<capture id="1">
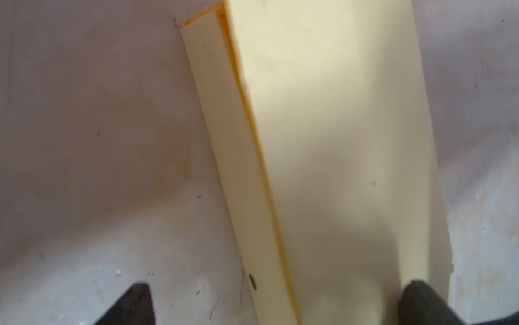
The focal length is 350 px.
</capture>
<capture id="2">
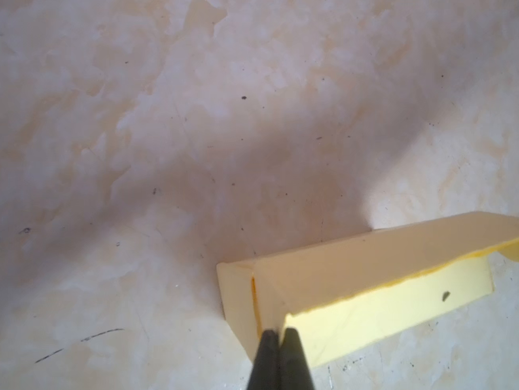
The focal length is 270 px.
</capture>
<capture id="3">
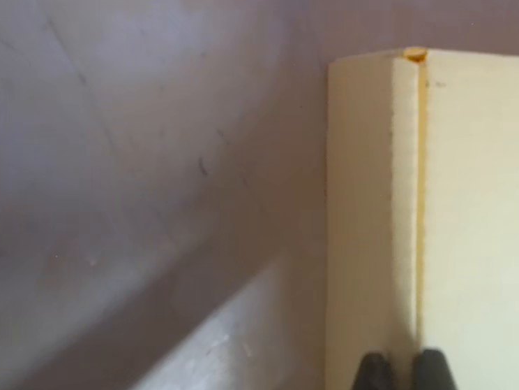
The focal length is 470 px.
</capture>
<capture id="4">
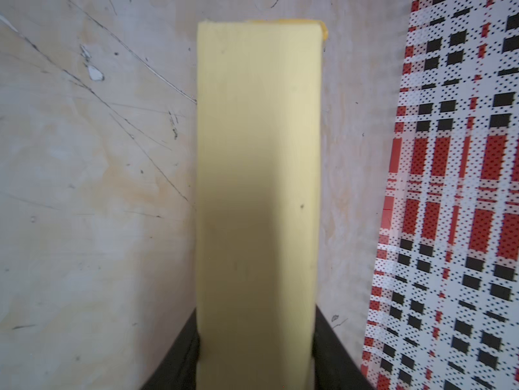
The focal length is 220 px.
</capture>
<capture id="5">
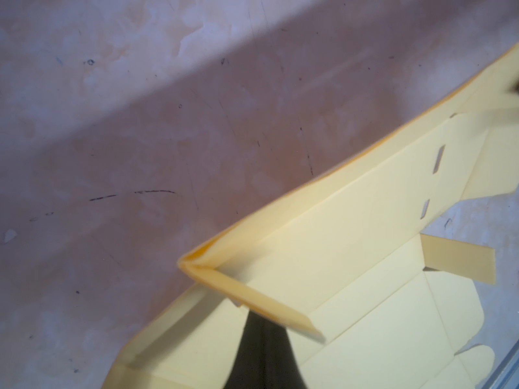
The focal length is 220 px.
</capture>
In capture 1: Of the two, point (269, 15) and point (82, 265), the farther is point (82, 265).
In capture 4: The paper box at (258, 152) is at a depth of 64 mm.
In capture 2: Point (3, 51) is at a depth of 190 mm.
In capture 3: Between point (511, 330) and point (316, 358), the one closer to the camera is point (511, 330).
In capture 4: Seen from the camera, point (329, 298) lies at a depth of 322 mm.
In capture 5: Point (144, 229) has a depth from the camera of 142 mm.
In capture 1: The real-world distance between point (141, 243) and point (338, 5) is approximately 108 mm.
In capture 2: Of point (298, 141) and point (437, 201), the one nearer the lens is point (298, 141).
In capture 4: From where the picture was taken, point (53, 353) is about 112 mm away.
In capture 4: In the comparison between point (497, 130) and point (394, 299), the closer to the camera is point (497, 130).
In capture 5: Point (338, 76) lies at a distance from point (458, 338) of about 278 mm.
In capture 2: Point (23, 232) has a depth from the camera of 180 mm.
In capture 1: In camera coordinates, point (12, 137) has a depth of 114 mm.
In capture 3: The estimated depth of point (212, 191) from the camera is 116 mm.
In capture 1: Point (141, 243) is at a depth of 141 mm.
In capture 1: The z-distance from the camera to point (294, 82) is 69 mm.
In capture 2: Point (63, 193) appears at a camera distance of 188 mm.
